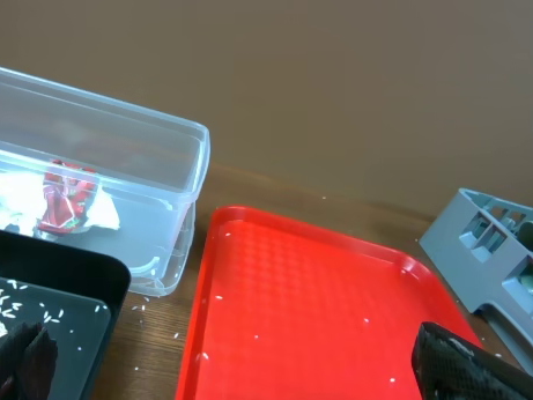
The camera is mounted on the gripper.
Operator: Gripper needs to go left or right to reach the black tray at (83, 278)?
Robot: Left, I think.
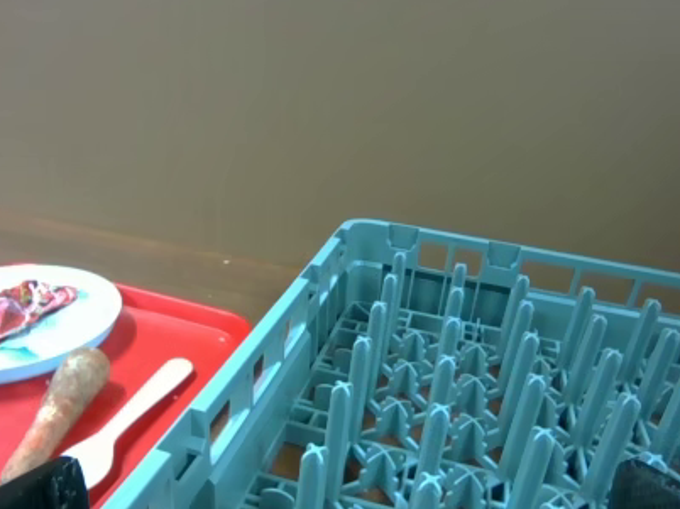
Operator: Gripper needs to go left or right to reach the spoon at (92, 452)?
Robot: Left, I think.
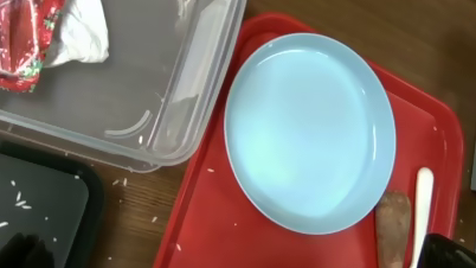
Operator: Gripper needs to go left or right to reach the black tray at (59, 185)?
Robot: Left, I think.
